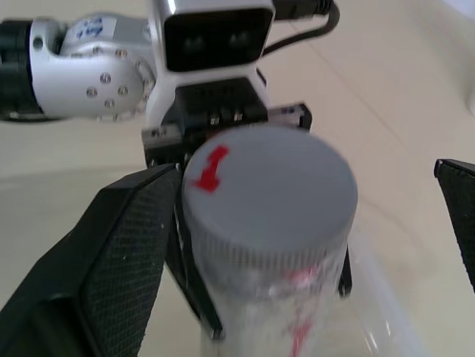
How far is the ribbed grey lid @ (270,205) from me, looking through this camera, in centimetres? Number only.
10.0
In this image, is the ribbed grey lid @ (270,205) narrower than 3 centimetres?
No
